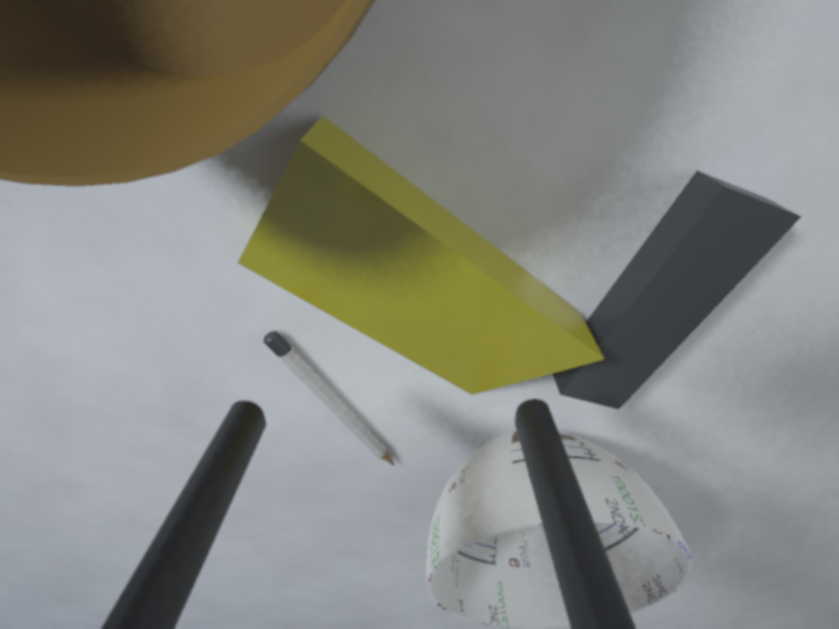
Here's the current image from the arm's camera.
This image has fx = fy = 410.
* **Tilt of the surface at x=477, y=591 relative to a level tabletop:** 85°
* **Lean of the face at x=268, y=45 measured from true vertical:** 90°
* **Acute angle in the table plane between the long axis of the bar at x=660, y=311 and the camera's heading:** 19°
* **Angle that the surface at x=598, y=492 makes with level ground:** 85°
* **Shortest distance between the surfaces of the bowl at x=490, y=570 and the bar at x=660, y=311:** 2.2 cm
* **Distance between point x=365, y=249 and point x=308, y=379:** 7.8 cm
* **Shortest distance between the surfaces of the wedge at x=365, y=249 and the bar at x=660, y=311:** 0.6 cm
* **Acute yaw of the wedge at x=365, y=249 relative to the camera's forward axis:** 52°
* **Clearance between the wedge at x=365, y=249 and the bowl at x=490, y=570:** 2.7 cm
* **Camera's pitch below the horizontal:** 53°
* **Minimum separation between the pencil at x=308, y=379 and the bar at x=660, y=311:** 9.2 cm
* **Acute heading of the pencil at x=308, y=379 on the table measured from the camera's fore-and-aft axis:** 28°
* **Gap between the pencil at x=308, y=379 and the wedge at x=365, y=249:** 1.9 cm
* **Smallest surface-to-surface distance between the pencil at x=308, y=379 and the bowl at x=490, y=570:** 2.9 cm
